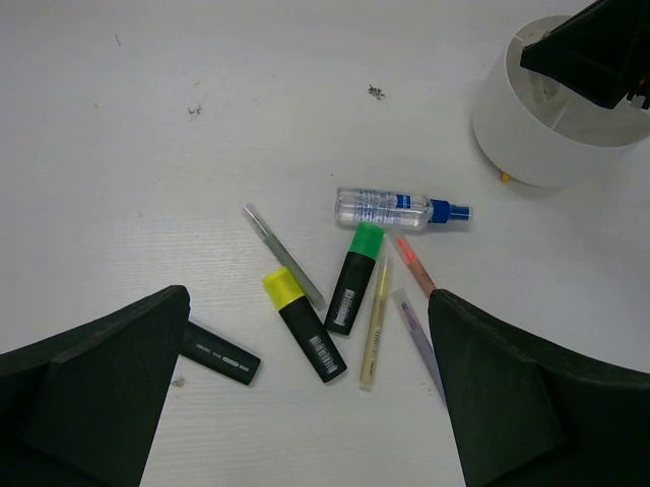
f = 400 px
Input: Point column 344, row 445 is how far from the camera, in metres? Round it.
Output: The depth is 0.32 m.
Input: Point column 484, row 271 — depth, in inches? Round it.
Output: 15 in or so.
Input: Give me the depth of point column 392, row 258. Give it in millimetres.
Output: Depth: 374 mm.
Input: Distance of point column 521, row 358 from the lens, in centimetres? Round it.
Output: Estimated at 8 cm.
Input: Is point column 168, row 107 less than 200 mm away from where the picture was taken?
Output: no
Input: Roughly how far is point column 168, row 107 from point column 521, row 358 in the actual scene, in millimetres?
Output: 430 mm
